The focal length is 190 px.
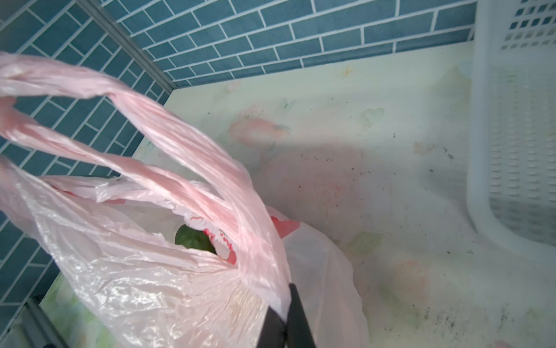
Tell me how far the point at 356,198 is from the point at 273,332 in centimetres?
27.5

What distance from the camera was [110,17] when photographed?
23.63 inches

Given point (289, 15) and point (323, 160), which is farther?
point (289, 15)

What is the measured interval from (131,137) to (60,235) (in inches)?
26.33

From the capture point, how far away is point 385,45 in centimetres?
42.3

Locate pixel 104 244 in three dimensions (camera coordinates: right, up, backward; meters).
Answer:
(-0.131, -0.046, -0.146)

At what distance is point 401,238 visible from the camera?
10.31 inches

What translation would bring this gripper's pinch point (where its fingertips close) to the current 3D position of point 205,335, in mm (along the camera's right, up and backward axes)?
(-55, -58, -50)

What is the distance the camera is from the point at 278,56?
54.6cm

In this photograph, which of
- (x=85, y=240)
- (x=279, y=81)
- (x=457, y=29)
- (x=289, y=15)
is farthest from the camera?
(x=279, y=81)

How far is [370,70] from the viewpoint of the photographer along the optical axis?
0.420 m

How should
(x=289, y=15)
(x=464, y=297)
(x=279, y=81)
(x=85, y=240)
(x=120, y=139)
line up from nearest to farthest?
(x=85, y=240)
(x=464, y=297)
(x=289, y=15)
(x=279, y=81)
(x=120, y=139)

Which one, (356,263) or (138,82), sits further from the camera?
(138,82)

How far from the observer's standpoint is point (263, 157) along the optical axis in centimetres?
42.7

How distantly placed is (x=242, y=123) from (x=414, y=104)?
0.373m

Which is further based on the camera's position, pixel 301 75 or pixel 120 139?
pixel 120 139

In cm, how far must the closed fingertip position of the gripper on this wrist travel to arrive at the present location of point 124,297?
13.3

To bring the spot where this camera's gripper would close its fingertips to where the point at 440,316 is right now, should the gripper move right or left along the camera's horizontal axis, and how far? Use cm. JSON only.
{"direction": "right", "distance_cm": 17.8}

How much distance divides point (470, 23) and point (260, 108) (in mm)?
425

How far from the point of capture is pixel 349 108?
0.399m

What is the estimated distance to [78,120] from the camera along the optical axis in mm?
572

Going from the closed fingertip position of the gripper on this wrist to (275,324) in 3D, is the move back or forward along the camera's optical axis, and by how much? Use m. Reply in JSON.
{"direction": "back", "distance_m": 0.026}

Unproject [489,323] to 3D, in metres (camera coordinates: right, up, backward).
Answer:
(0.217, -0.138, -0.199)

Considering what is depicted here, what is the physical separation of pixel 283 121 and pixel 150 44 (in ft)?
1.959

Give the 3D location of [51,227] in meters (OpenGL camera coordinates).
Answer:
(-0.166, -0.033, -0.142)

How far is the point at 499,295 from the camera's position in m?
0.205

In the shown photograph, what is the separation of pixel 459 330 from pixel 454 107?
29.5cm
